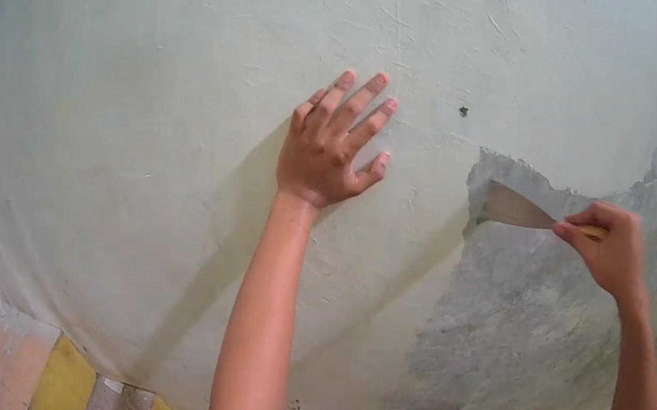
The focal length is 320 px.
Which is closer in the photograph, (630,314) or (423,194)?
(630,314)

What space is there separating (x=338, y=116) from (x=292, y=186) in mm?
94

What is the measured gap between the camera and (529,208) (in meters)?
0.316

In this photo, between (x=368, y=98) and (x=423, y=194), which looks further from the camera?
(x=423, y=194)

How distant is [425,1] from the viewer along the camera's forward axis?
0.863 ft

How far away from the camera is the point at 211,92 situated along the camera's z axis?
332mm

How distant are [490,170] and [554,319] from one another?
0.395 meters

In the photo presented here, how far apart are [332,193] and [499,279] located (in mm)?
305

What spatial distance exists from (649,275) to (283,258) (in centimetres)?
75.3

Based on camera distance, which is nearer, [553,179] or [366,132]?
[366,132]

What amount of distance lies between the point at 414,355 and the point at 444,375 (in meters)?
0.126

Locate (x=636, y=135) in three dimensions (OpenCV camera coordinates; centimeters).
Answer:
(43.5, -11.3, 28.2)

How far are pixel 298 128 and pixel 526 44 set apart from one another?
269 mm

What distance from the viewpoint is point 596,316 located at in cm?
47.5

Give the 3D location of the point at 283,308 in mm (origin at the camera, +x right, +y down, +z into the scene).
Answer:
(-42, 88, 261)

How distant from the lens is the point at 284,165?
0.346m

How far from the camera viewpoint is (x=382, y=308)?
1.573ft

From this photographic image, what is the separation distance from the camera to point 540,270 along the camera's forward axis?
1.377 ft

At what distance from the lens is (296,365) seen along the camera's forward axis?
1.874ft

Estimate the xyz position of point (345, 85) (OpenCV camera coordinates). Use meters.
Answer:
(0.013, -0.123, 0.308)

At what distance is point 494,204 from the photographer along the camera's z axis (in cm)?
35.8
